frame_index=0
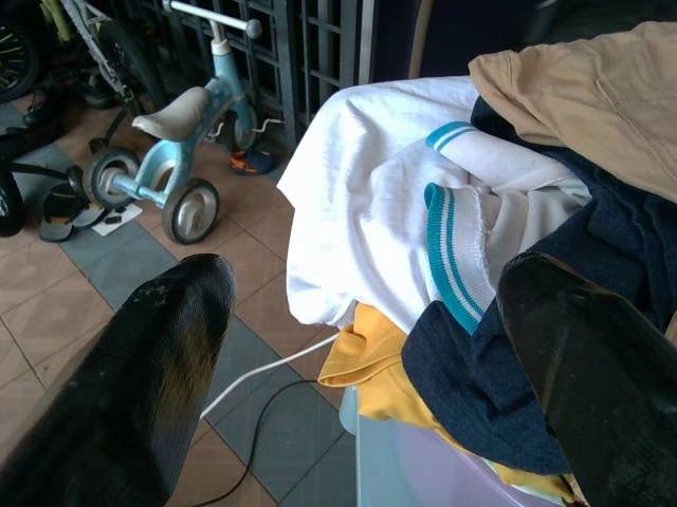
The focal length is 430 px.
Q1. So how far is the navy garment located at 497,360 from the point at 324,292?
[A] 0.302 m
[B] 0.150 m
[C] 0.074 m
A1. B

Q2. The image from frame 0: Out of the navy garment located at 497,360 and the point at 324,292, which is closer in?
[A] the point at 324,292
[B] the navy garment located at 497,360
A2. B

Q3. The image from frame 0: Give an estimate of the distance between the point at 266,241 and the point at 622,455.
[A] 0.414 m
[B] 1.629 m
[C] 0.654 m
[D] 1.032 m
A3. D

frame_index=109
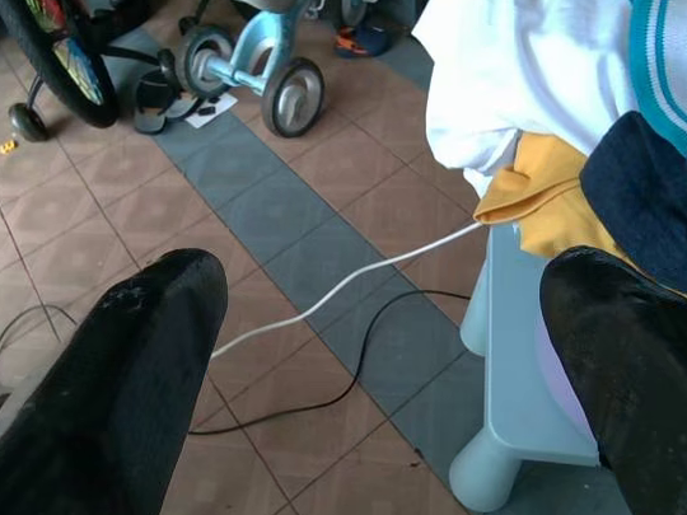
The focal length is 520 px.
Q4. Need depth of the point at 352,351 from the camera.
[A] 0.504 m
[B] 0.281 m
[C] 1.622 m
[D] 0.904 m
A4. D

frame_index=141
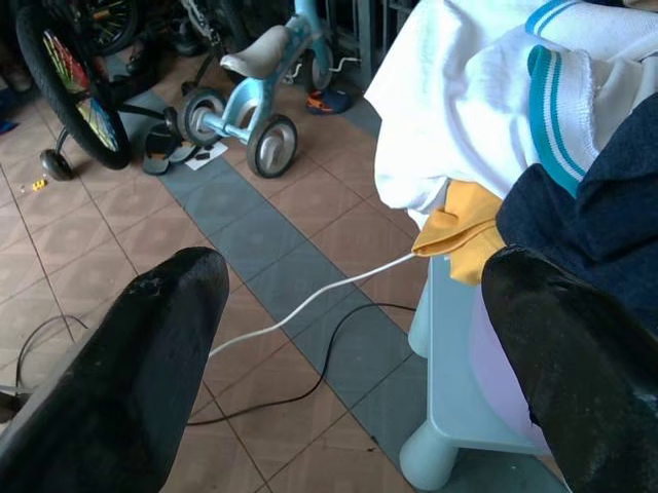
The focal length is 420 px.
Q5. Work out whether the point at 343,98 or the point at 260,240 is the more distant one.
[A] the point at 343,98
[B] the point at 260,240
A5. A

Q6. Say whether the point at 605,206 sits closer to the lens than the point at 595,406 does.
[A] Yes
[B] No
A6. B

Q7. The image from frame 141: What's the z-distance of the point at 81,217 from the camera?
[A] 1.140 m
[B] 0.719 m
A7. A

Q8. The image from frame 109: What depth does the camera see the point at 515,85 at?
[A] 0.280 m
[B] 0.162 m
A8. A

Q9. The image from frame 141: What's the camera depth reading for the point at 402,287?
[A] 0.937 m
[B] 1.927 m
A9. A

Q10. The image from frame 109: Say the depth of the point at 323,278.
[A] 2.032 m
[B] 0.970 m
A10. B

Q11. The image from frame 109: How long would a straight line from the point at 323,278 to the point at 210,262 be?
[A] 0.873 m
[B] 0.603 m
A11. A

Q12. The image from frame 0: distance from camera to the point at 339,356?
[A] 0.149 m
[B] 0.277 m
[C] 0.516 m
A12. B

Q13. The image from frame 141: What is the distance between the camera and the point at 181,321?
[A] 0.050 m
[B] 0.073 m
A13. B

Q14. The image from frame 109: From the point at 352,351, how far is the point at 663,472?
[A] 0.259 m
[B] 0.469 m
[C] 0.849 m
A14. C

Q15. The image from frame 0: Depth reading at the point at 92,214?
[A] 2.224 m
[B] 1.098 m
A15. B

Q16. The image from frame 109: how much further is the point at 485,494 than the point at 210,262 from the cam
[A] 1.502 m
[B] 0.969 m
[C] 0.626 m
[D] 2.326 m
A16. C

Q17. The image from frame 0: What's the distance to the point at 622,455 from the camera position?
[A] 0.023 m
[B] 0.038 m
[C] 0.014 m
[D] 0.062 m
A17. D

